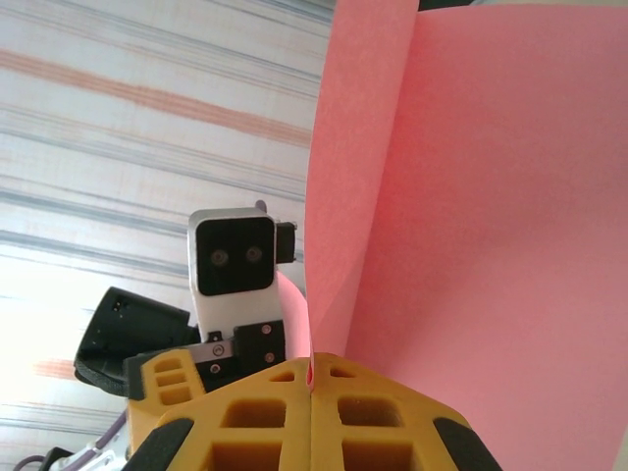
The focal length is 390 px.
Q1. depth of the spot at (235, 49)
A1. 68.9 cm

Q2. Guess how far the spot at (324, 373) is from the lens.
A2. 8.0 cm

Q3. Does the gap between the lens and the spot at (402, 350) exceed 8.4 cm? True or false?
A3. true

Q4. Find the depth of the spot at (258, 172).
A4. 72.5 cm

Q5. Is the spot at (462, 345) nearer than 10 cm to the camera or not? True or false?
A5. false

